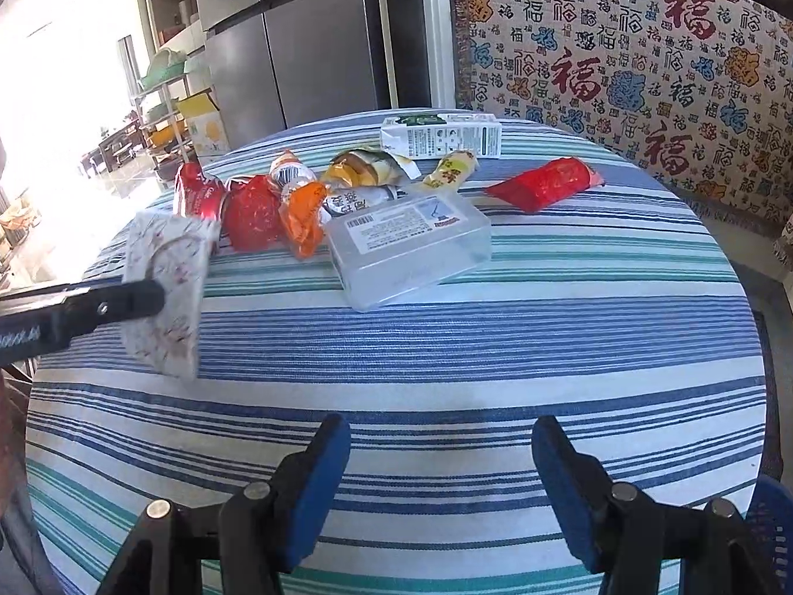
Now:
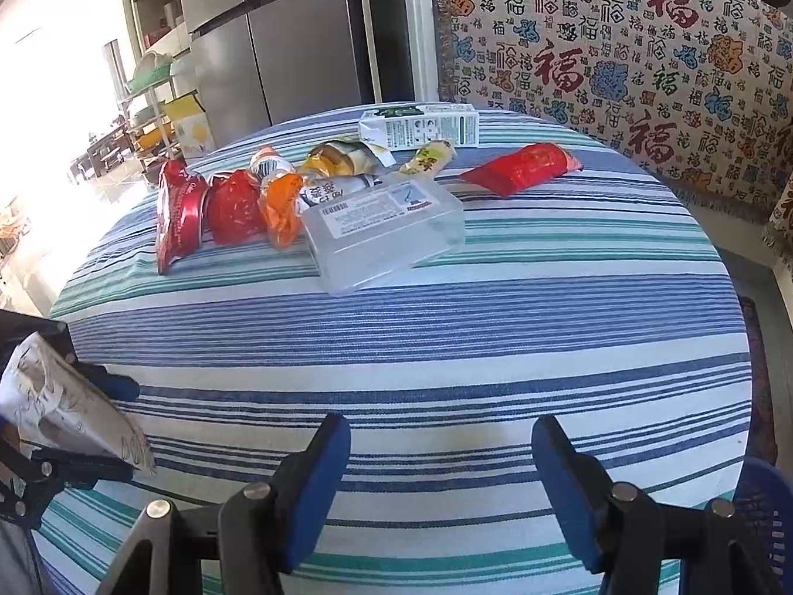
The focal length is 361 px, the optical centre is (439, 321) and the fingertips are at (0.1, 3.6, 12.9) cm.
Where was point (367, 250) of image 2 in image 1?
[393, 267]
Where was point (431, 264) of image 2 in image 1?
[457, 281]
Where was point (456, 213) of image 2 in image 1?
[483, 230]
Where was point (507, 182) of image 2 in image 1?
[532, 198]
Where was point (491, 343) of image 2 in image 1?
[515, 365]
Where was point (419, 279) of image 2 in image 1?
[445, 297]
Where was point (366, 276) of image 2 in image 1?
[392, 292]
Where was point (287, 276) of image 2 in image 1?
[308, 287]
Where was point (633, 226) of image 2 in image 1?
[656, 245]
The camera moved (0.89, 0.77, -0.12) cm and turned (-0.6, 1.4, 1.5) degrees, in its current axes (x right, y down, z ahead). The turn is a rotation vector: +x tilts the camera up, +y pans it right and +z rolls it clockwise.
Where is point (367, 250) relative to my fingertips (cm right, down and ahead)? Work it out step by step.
In image 1: (393, 267)
Lens distortion: too large to triangulate
Depth by eye ≈ 18.3 cm
Right of the camera ≈ -3.8 cm
Down from the camera ≈ -3.7 cm
Offset = (right, down, depth) − fingertips = (-3.8, -3.7, 18.3) − (0.1, 3.6, 12.9) = (-3.9, -7.3, 5.4) cm
Would the fingertips close on that exact spot? no
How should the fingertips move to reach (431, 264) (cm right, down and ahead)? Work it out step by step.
In image 1: (457, 281)
Lens distortion: small
Corrected for the turn = (457, 281) rotated by (0.6, -1.4, -1.5) degrees = (447, 277)
Shift in x = 447 − 431 = 16 px
Pixels from centre = 447 − 439 = 8 px
Depth = (focal length × move right − pixels from centre × move ahead) / shift = (361 × 0.89 − 8 × (-0.12)) / 16 = (321.29 − (-0.96)) / 16 = 322.25 / 16 = 20.1 cm
Right of the camera = (x − centre x) × depth / focal length = (431 − 439) × 20.1 / 361 = -0.4 cm
Down from the camera = (y − centre y) × depth / focal length = (264 − 321) × 20.1 / 361 = -3.2 cm
Offset = (right, down, depth) − fingertips = (-0.4, -3.2, 20.1) − (0.1, 3.6, 12.9) = (-0.5, -6.8, 7.2) cm
Would the fingertips close on that exact spot? no
